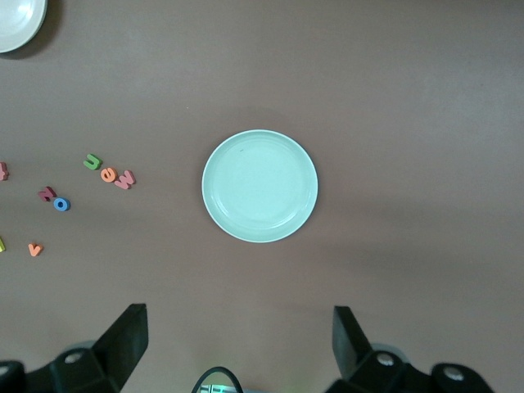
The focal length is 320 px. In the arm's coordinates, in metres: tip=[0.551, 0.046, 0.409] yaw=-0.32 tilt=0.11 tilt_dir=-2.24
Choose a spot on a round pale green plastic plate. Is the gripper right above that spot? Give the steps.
Round pale green plastic plate: pixel (259, 179)
Spot straight below the gripper: (264, 180)
Gap right in the image ≈ -0.009 m
Gap up in the image ≈ 0.002 m
Image right, in the arm's axes = (cos(yaw), sin(yaw)) = (cos(-0.32), sin(-0.32)) = (0.949, -0.315)
Image up, in the arm's axes = (-sin(yaw), cos(yaw)) = (0.315, 0.949)
Move = gap right × image right + gap up × image up = -0.009 × (0.949, -0.315) + 0.002 × (0.315, 0.949) = (-0.008, 0.005) m
Target = tip + move = (0.551, 0.046) + (-0.008, 0.005) = (0.543, 0.051) m
Length of the move = √((-0.008)² + 0.005²) = 0.009 m
Lined up (within 0.02 m)? 0.009 < 0.02, so yes
